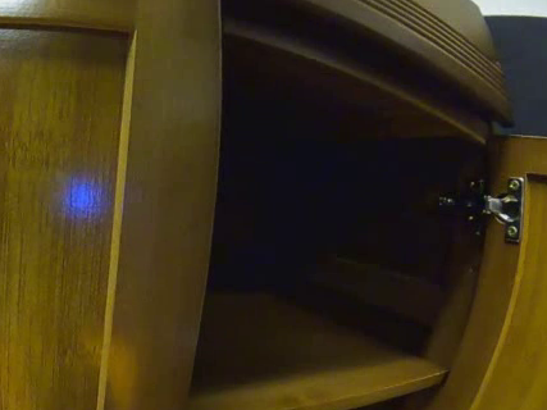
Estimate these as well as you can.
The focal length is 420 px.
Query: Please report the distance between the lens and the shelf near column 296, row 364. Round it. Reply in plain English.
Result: Measured from the camera, the shelf near column 296, row 364 is 0.27 meters away.
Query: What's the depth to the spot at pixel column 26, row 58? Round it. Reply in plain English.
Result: Seen from the camera, the spot at pixel column 26, row 58 lies at a depth of 0.11 meters.
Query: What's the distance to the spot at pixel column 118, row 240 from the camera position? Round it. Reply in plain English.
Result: The camera's distance to the spot at pixel column 118, row 240 comes out to 0.13 meters.
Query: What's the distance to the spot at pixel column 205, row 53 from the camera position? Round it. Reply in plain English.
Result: The z-distance from the camera to the spot at pixel column 205, row 53 is 0.14 meters.
